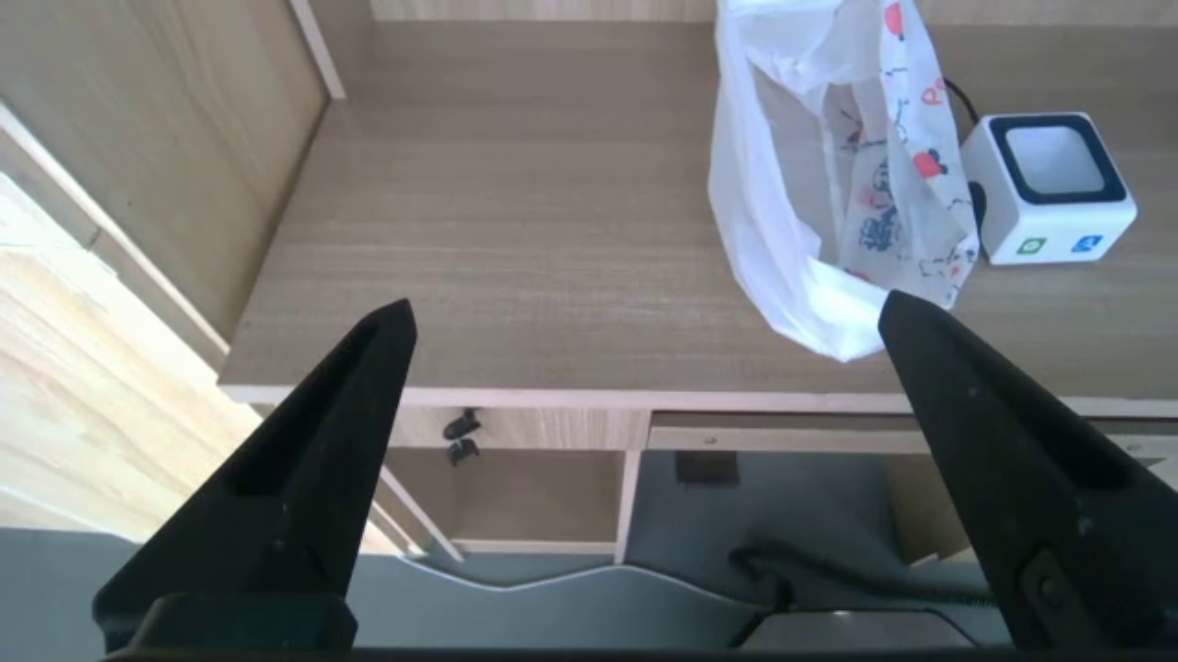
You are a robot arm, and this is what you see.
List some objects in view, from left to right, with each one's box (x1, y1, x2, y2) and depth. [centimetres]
- white plastic bag: [709, 0, 977, 360], 52.7 cm
- black cable: [729, 541, 996, 607], 104.1 cm

